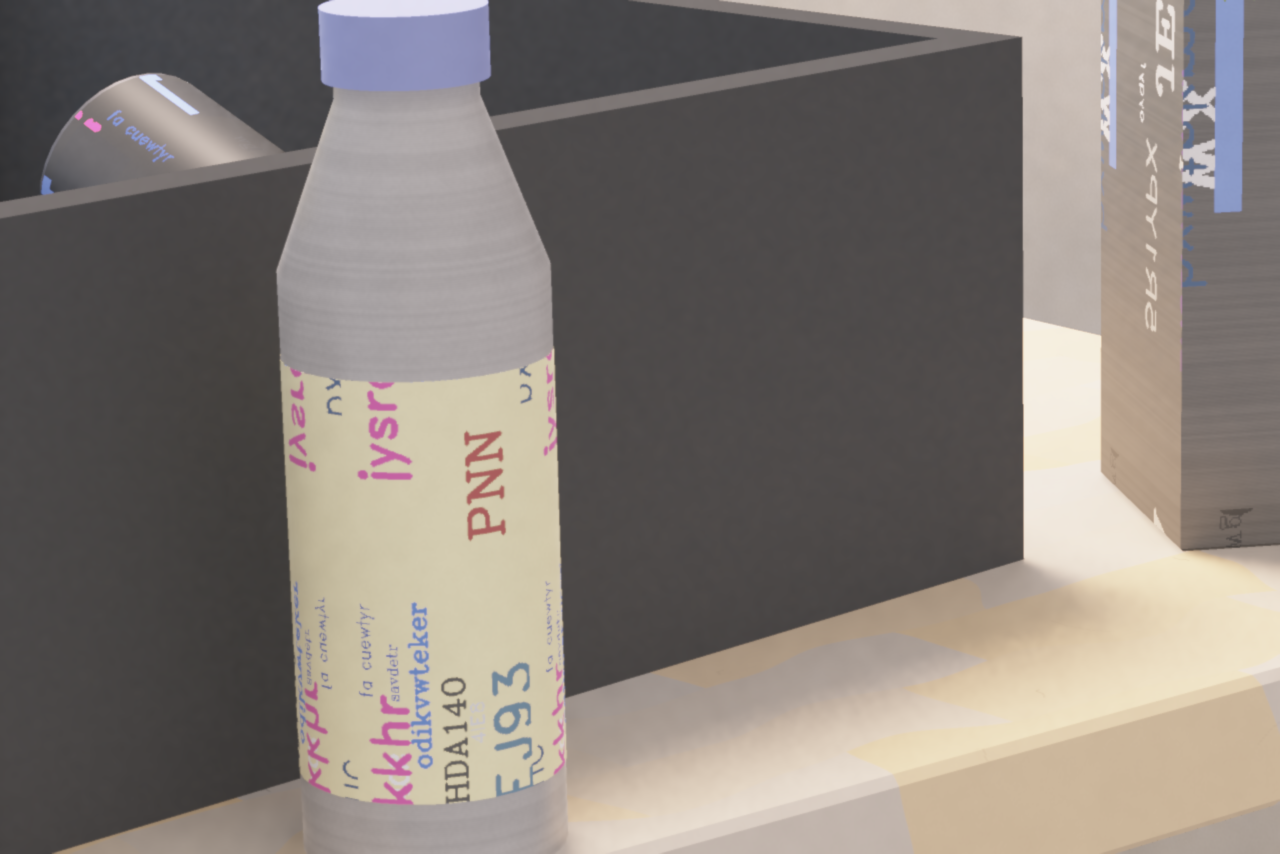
Q1. How far is pixel column 96, row 691 from me, looking through this camera in centimetres? Number only.
A1. 76

Q2. How far is the bottle near column 421, row 456 from me, looking through this camera in centimetres? Number only.
A2. 72

Q3. How far is pixel column 324, row 85 from me, looking through this camera in centimetres? Number only.
A3. 108

Q4. How far is pixel column 390, row 530 from me, looking through this camera in centimetres? Number only.
A4. 73

